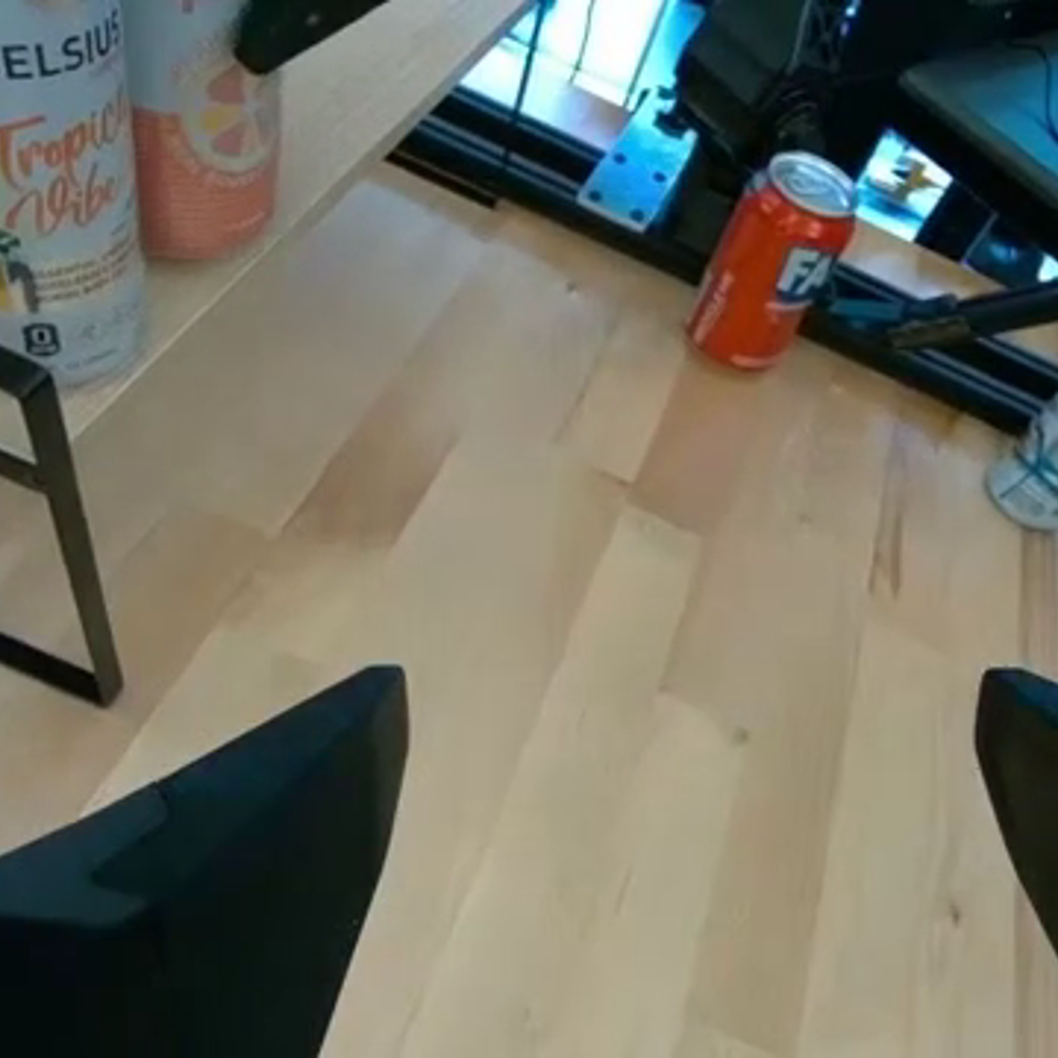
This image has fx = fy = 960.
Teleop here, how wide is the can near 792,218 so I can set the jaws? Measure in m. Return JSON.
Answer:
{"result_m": 0.062}
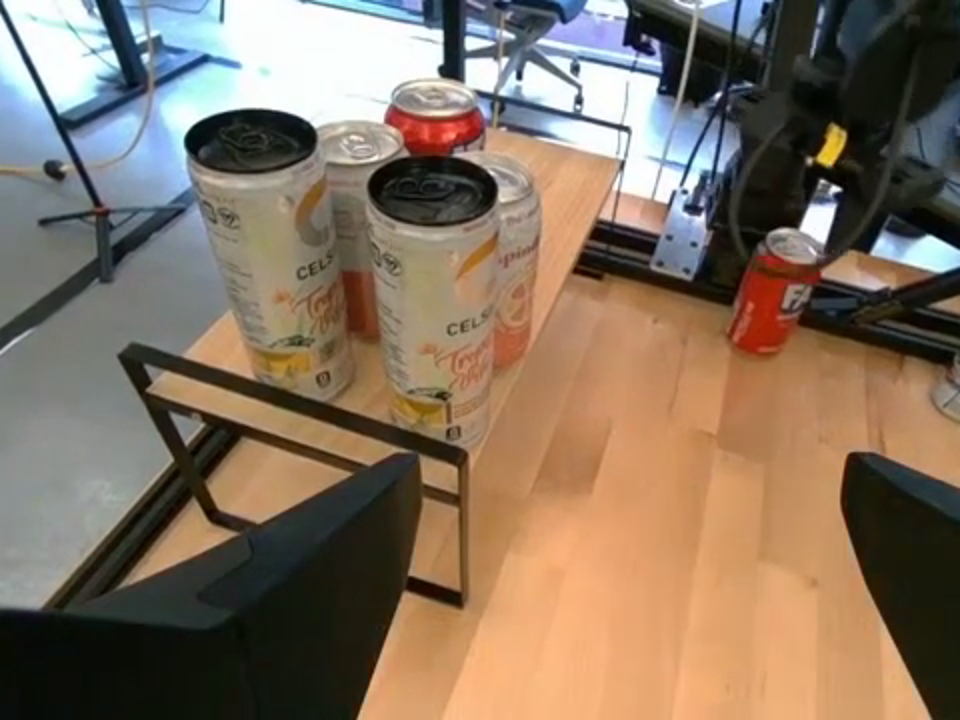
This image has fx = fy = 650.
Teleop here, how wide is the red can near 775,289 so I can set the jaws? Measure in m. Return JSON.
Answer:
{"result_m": 0.063}
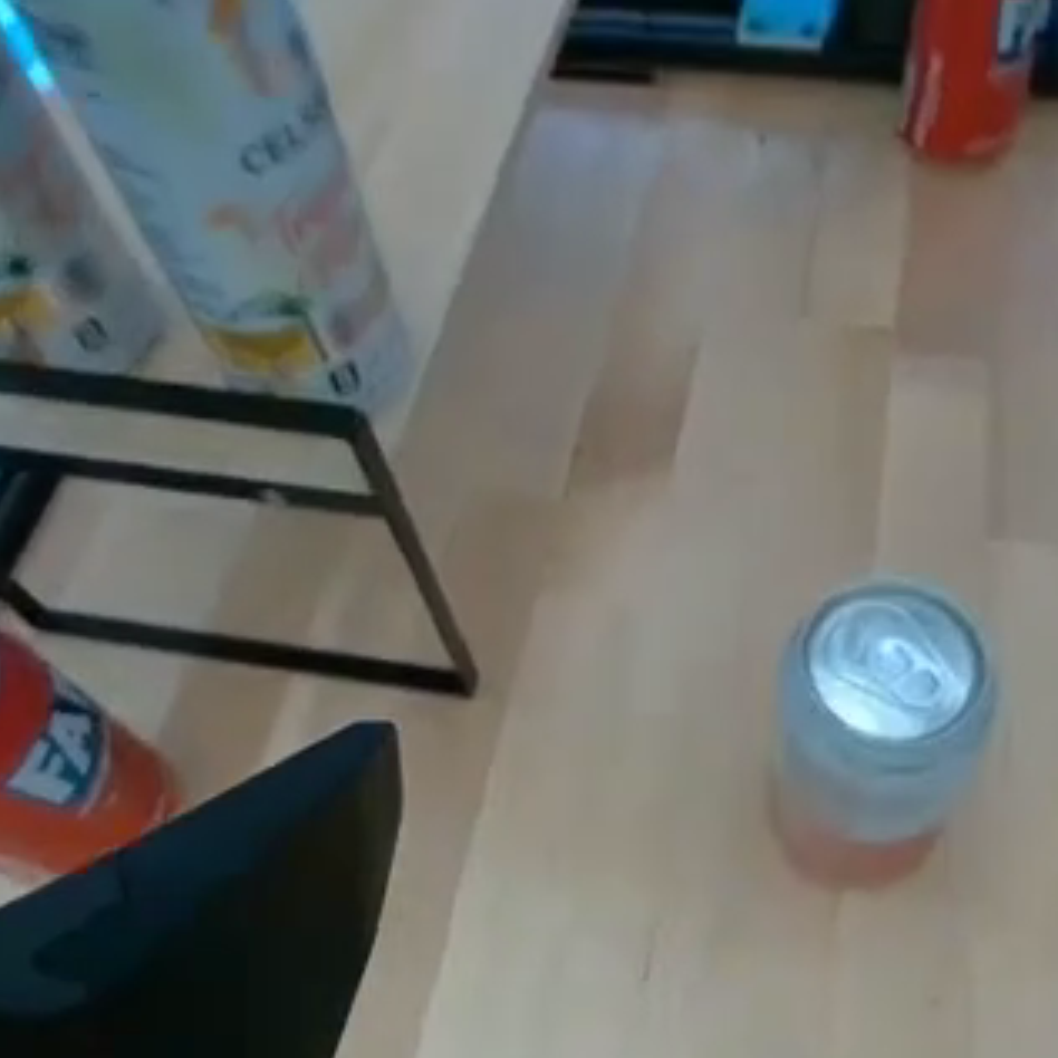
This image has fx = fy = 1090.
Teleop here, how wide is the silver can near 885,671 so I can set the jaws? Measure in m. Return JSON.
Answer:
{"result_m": 0.057}
